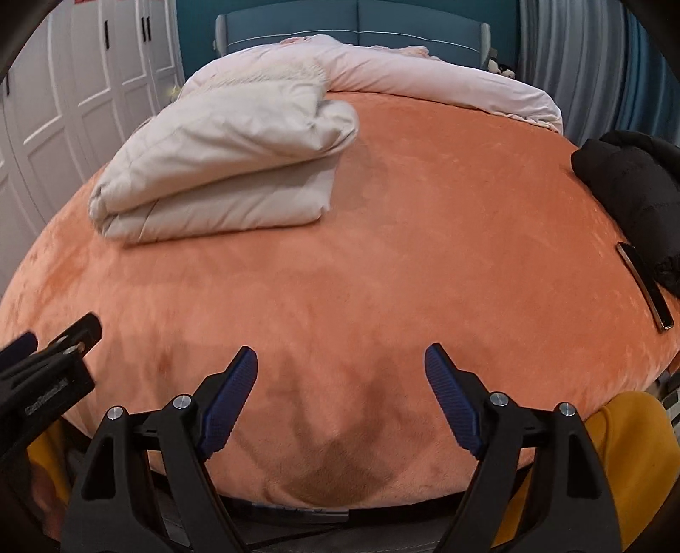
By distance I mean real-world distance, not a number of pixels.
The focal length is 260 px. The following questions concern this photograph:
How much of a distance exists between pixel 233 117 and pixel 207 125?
0.056 feet

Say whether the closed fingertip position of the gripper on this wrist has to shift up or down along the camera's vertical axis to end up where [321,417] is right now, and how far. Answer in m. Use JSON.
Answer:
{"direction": "down", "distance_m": 0.033}

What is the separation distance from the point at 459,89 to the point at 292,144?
2.916 ft

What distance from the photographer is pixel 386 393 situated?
12.5 centimetres

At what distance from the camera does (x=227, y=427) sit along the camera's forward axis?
0.235ft

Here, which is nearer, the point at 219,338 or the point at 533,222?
the point at 219,338

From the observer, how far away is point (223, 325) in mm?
150

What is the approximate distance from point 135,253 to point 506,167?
512mm

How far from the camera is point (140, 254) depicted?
19.6 cm

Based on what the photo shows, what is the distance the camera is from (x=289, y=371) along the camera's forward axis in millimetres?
132

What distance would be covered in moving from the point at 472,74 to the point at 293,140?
3.141ft

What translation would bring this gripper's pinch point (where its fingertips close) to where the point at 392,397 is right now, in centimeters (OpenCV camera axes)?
(2.6, 2.6, -0.6)

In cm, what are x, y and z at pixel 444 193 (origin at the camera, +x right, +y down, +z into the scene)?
(11.2, -8.9, 25.6)

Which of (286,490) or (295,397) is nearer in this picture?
(286,490)

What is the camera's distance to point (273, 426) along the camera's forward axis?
0.367 ft

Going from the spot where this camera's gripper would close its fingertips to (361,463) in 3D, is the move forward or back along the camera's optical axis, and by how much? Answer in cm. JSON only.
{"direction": "back", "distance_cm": 2.9}

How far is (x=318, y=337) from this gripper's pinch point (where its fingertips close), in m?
0.02

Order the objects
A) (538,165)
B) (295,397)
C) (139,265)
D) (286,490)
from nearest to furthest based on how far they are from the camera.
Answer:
1. (286,490)
2. (295,397)
3. (139,265)
4. (538,165)

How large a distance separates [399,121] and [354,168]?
11.14 inches

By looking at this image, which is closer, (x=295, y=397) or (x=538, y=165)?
(x=295, y=397)

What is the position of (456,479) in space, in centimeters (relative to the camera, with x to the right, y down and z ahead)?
(5.7, 10.0, 9.1)

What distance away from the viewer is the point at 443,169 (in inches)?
11.87

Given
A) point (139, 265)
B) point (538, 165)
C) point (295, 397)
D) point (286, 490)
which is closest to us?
point (286, 490)

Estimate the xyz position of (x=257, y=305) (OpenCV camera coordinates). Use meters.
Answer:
(-0.053, 0.018, 0.161)

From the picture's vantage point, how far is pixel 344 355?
0.14m

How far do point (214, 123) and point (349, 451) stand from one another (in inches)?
7.76

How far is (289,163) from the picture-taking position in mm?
160
